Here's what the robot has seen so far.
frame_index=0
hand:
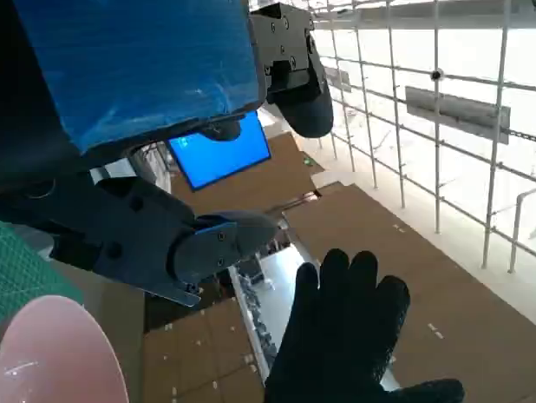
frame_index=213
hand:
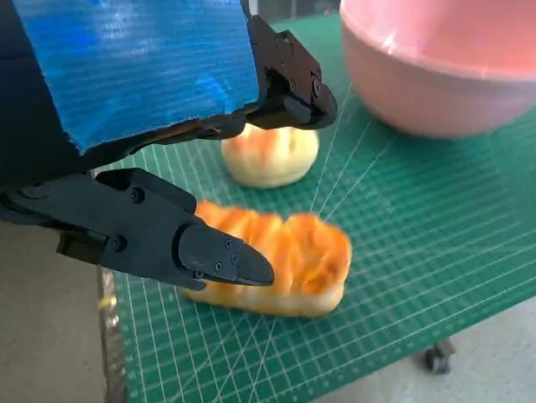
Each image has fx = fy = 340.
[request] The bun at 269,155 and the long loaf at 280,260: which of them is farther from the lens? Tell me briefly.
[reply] The bun, it's more distant.
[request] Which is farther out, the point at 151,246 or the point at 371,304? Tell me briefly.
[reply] The point at 371,304 is farther.
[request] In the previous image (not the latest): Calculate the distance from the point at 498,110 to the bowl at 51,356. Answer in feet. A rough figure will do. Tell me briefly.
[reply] Estimated: 10 ft.
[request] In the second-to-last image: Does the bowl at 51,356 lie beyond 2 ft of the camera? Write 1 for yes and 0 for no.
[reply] 0
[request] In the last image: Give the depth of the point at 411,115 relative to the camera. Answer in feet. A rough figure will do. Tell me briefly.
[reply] 1 ft.
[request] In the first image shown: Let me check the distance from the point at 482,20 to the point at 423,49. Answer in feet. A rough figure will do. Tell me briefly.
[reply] 2 ft
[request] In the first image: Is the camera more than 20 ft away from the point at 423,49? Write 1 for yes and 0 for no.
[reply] 0
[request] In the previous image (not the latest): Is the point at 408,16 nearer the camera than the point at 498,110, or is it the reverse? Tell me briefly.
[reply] The point at 498,110, I think.
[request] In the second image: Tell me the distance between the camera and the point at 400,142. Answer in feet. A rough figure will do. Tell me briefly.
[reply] About 1 ft.
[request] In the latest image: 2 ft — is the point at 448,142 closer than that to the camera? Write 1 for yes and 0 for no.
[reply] 1
